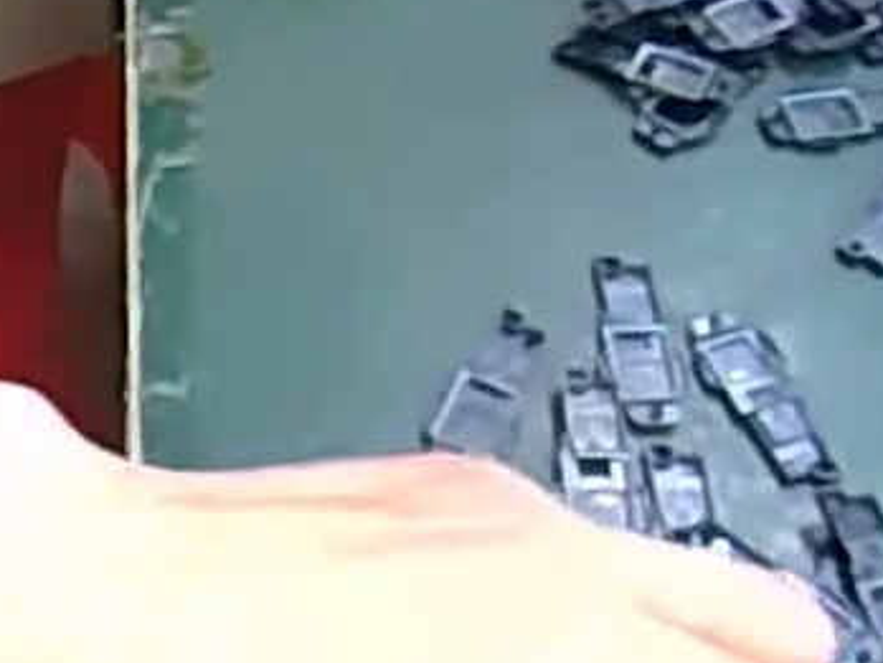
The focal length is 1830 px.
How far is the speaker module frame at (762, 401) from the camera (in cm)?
36.1
